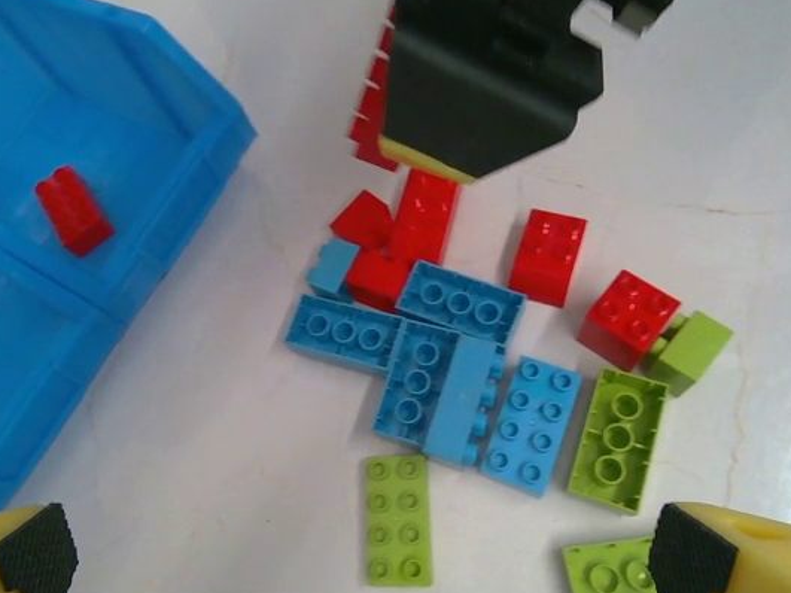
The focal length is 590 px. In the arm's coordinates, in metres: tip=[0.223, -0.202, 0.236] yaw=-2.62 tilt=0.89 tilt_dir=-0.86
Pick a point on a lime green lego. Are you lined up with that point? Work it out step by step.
Lime green lego: at (398, 495)
Where the gripper would land if lowered straight down: (459, 563)
Gap right in the image ≈ -0.028 m
Gap up in the image ≈ 0.032 m
Image right, in the arm's axes = (cos(yaw), sin(yaw)) = (cos(-2.62), sin(-2.62)) = (-0.867, -0.498)
Image up, in the arm's axes = (-sin(yaw), cos(yaw)) = (0.498, -0.867)
Move = gap right · image right + gap up · image up = -0.028 · (-0.867, -0.498) + 0.032 · (0.498, -0.867) = (0.040, -0.014) m
Goal = tip + move = (0.223, -0.202) + (0.040, -0.014) = (0.263, -0.216) m
Length of the move = √(0.040² + (-0.014)²) = 0.042 m
Lined up (within 0.02 m)? 0.042 ≥ 0.02, so no
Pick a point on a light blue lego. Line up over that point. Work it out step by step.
Light blue lego: at (528, 437)
Where the gripper would land if lowered straight down: (459, 563)
Gap right in the image ≈ 0.039 m
Gap up in the image ≈ 0.056 m
Image right, in the arm's axes = (cos(yaw), sin(yaw)) = (cos(-2.62), sin(-2.62)) = (-0.867, -0.498)
Image up, in the arm's axes = (-sin(yaw), cos(yaw)) = (0.498, -0.867)
Move = gap right · image right + gap up · image up = 0.039 · (-0.867, -0.498) + 0.056 · (0.498, -0.867) = (-0.006, -0.068) m
Goal = tip + move = (0.223, -0.202) + (-0.006, -0.068) = (0.217, -0.270) m
Length of the move = √((-0.006)² + (-0.068)²) = 0.068 m
Lined up already (within 0.02 m)? 0.068 ≥ 0.02, so no
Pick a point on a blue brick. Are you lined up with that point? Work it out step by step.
Blue brick: at (438, 295)
Where the gripper would land if lowered straight down: (459, 563)
Gap right in the image ≈ 0.001 m
Gap up in the image ≈ 0.138 m
Image right, in the arm's axes = (cos(yaw), sin(yaw)) = (cos(-2.62), sin(-2.62)) = (-0.867, -0.498)
Image up, in the arm's axes = (-sin(yaw), cos(yaw)) = (0.498, -0.867)
Move = gap right · image right + gap up · image up = 0.001 · (-0.867, -0.498) + 0.138 · (0.498, -0.867) = (0.068, -0.120) m
Goal = tip + move = (0.223, -0.202) + (0.068, -0.120) = (0.291, -0.322) m
Length of the move = √(0.068² + (-0.120)²) = 0.138 m
Lined up (within 0.02 m)? 0.138 ≥ 0.02, so no
